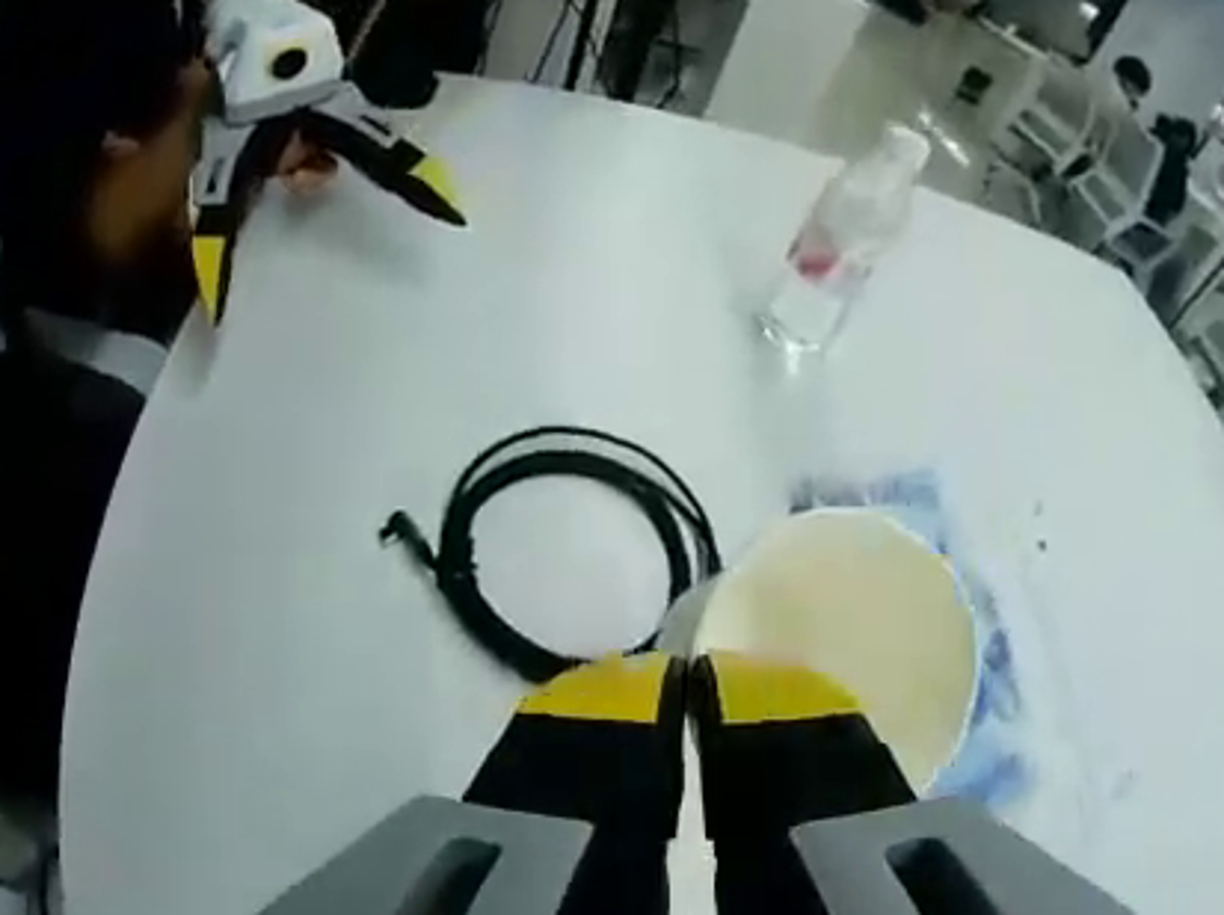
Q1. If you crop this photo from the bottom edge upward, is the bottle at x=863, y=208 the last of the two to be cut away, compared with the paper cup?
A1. yes

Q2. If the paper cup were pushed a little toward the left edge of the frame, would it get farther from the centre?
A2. no

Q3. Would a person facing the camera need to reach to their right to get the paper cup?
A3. no

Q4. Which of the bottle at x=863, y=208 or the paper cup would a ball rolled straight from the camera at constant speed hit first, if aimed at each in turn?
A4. the paper cup

